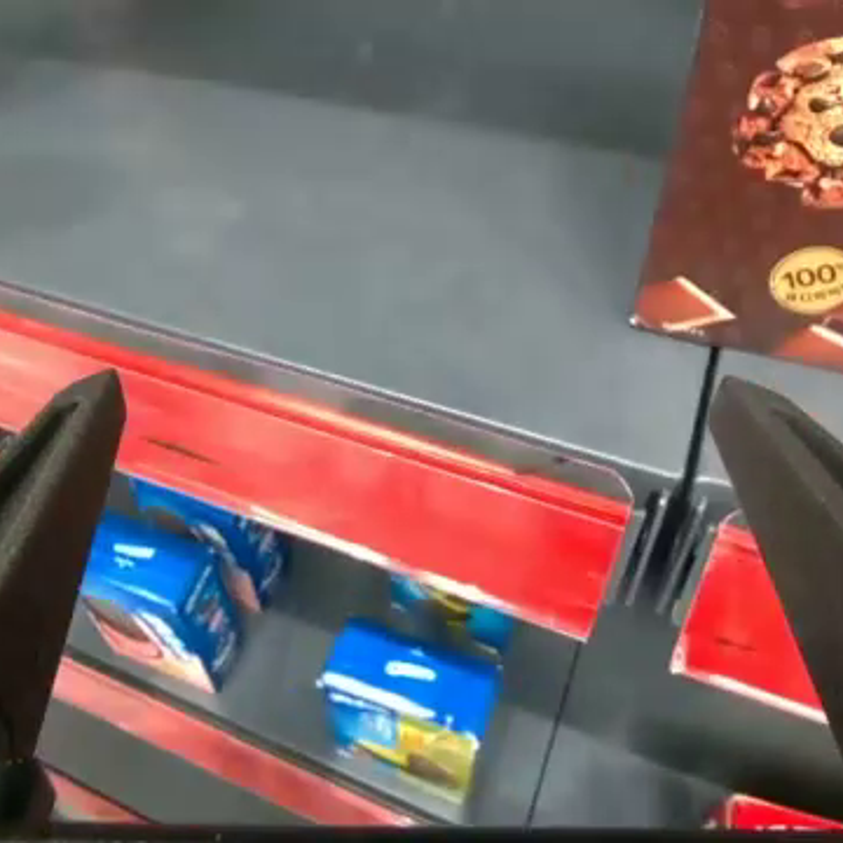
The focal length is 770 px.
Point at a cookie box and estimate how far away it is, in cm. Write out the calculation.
Position in the image: (410, 691)
Edges: (318, 680), (483, 734)
Size in the image = √((483 − 318)² + (734 − 680)²) = 174 px
Physical size ≈ 9.9 cm
Distance from the camera = focal length × physical size ÷ size in the image = 770 × 9.9 ÷ 174 = 43.8 cm
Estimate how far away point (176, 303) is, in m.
0.24
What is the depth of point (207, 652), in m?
0.52
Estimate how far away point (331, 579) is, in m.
0.62
